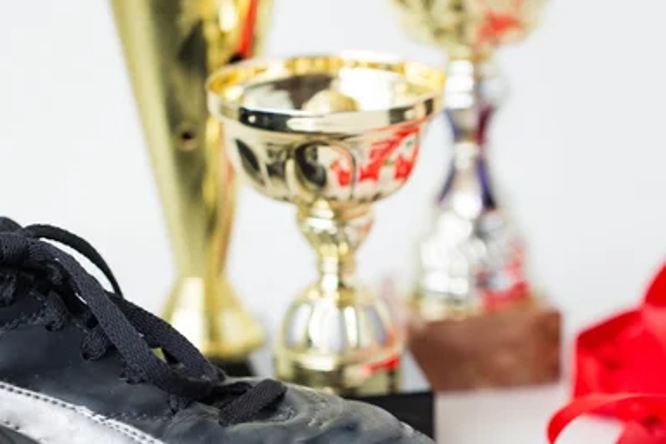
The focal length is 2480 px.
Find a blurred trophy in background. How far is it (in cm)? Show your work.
Pixel: (333, 196)
Edges: (313, 58), (361, 398)
Size in pixels = sqrt((361 - 313)^2 + (398 - 58)^2) = 343 px
Real size: about 12.7 cm
Depth = focal length * real size / size in pixels = 2480 * 12.7 / 343 = 91.8 cm
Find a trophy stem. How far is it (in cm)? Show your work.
Pixel: (469, 212)
Edges: (465, 316), (476, 59)
Size in pixels = sqrt((476 - 465)^2 + (316 - 59)^2) = 257 px
Real size: about 10.3 cm
Depth = focal length * real size / size in pixels = 2480 * 10.3 / 257 = 99.4 cm
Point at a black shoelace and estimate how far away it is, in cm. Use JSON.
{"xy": [106, 319], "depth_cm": 80.3}
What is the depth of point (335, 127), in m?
0.87
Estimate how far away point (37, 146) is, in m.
1.24
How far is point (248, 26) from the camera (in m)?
0.94
